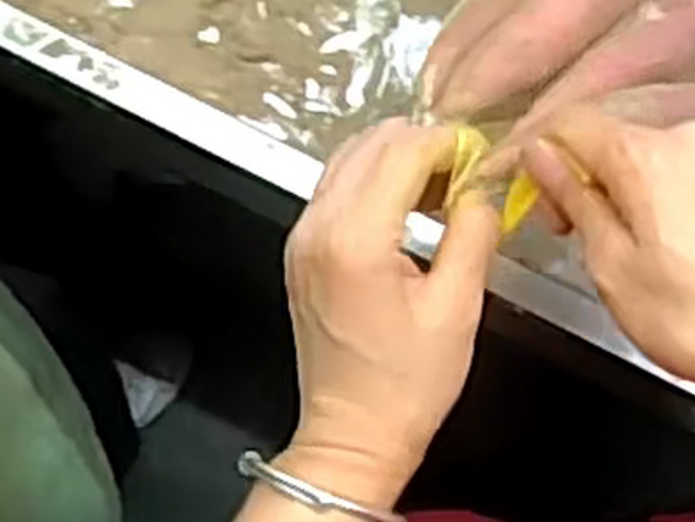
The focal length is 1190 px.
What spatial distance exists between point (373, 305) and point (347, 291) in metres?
0.01

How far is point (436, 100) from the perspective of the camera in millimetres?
498

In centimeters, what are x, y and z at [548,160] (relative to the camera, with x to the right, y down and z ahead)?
(7.4, -3.7, 43.6)

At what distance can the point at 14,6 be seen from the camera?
0.65 metres

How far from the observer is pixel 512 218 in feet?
1.51

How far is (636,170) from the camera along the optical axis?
0.40m

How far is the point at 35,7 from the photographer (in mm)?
647

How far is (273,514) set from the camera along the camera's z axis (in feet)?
1.41

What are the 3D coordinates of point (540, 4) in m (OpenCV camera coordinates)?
(0.083, -0.108, 0.511)

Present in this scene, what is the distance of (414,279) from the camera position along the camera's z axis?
1.491 ft

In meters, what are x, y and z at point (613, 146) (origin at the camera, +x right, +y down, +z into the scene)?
(0.093, -0.040, 0.411)

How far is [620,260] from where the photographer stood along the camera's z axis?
0.40 meters

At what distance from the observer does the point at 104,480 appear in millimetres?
806
